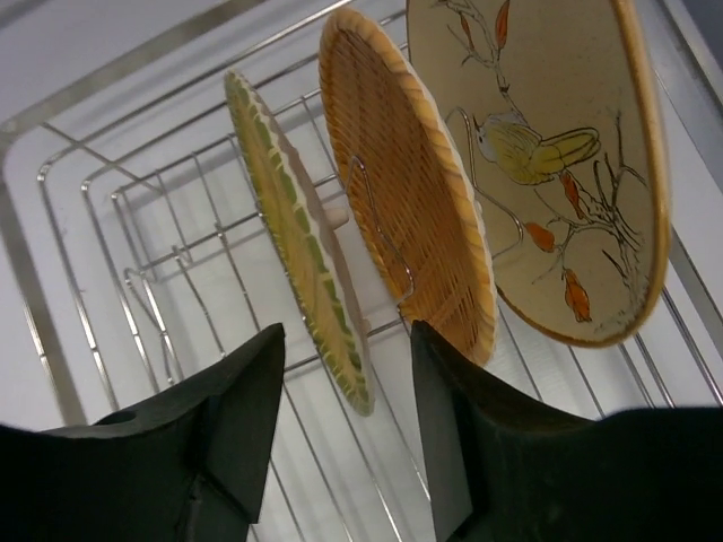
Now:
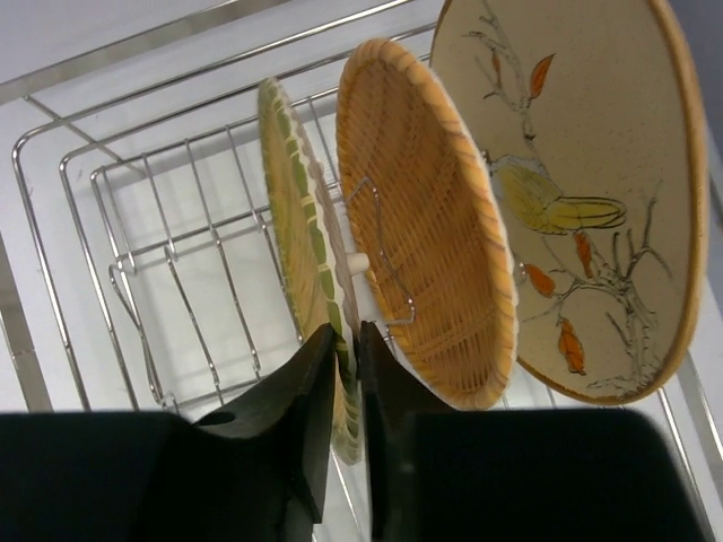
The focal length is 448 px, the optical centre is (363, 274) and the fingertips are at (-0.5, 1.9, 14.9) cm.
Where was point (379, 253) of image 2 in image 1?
[381, 235]
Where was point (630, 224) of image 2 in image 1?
[605, 147]
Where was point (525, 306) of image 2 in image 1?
[532, 267]
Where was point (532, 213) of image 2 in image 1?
[521, 168]
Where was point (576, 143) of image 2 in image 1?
[544, 81]
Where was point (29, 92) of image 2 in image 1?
[46, 118]
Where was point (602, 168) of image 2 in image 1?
[570, 98]
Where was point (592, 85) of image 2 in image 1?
[545, 15]
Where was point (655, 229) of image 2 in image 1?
[626, 144]
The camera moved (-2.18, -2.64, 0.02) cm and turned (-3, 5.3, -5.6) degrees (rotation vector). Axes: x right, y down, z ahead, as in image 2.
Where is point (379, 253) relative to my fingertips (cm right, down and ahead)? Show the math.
Same point in image 1: (381, 235)
Lens distortion: small
With the camera's turn undone = (381, 235) rotated by (3, -5.3, 5.6) degrees = (344, 211)
Disparity in y = 211 - 253 = -42 px
Pixels from centre = 211 - 274 = -63 px
Depth = (focal length · move down - pixels from centre · move ahead) / disparity = (448 · (-2.64) - (-63) · 0.02) / (-42) = (-1182.72 - (-1.26)) / (-42) = -1181.46 / (-42) = 28.1 cm
Right of the camera = (x - centre x) · depth / focal length = (379 - 363) · 28.1 / 448 = 1.0 cm
Down from the camera = (y - centre y) · depth / focal length = (253 - 274) · 28.1 / 448 = -1.3 cm
From the fingertips = (right, down, depth) - fingertips = (1.0, -1.3, 28.1) - (-0.5, 1.9, 14.9) = (1.5, -3.2, 13.2) cm
Would the fingertips close on that exact spot? no
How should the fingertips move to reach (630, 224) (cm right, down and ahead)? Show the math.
Same point in image 1: (605, 147)
Lens distortion: small
With the camera's turn undone = (605, 147) rotated by (3, -5.3, 5.6) degrees = (569, 149)
Disparity in y = 149 - 224 = -75 px
Pixels from centre = 149 - 274 = -125 px
Depth = (focal length · move down - pixels from centre · move ahead) / disparity = (448 · (-2.64) - (-125) · 0.02) / (-75) = (-1182.72 - (-2.5)) / (-75) = -1180.22 / (-75) = 15.7 cm
Right of the camera ≈ 9.5 cm
Down from the camera ≈ -1.8 cm
From the fingertips = (right, down, depth) - fingertips = (9.5, -1.8, 15.7) - (-0.5, 1.9, 14.9) = (10.0, -3.7, 0.8) cm
Would the fingertips close on that exact spot? no
